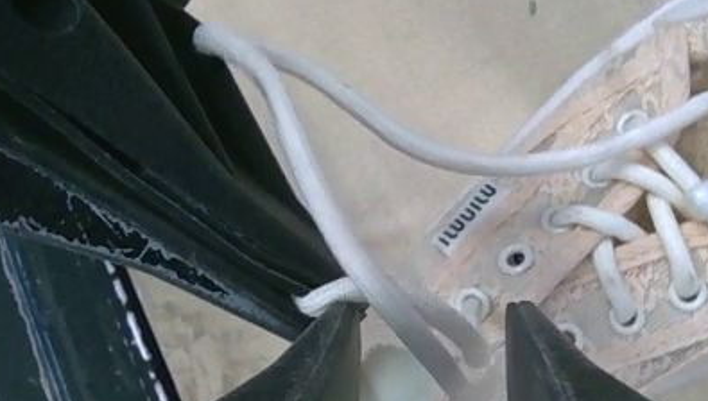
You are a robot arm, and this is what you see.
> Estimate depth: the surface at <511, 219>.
Estimated at 0.202m.
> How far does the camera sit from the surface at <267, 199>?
Estimated at 0.156m.
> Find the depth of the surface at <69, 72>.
Roughly 0.124m from the viewpoint.
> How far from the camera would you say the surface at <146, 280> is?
Around 0.375m.
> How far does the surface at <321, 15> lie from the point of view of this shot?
0.325m from the camera.
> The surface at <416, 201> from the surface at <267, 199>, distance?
0.141m
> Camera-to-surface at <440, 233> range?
Roughly 0.211m.
